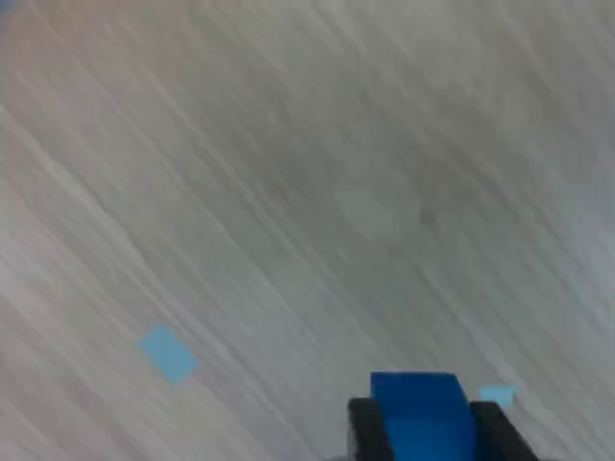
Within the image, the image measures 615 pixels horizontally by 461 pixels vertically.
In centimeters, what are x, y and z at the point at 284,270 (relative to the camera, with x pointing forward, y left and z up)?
(26.8, 1.0, -1.7)

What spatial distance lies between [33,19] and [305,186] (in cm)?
13.5

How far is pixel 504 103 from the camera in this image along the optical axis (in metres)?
0.233

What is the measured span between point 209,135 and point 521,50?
0.130 m

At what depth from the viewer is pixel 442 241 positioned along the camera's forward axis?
0.252 meters

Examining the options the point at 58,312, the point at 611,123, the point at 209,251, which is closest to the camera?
the point at 611,123

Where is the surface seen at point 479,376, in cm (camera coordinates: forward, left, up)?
(26.8, -7.8, -6.5)

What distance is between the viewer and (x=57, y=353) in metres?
0.300

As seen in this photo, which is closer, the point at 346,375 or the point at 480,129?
the point at 480,129

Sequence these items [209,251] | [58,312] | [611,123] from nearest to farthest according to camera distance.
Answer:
[611,123] → [209,251] → [58,312]

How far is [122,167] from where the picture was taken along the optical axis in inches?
10.43

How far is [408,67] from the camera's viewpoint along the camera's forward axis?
23.4 cm

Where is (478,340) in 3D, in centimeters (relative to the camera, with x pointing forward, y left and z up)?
(26.3, -7.6, -4.8)

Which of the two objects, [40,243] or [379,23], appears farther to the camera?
[40,243]

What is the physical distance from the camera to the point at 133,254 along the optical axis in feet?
0.908

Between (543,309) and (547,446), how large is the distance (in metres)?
0.068

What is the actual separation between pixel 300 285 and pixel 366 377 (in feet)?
0.179

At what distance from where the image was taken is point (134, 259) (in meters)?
0.278

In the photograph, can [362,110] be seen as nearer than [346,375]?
Yes

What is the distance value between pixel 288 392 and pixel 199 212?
0.097m

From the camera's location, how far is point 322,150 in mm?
249

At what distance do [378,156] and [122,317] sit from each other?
0.481 ft

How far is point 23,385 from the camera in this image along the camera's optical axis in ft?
1.014
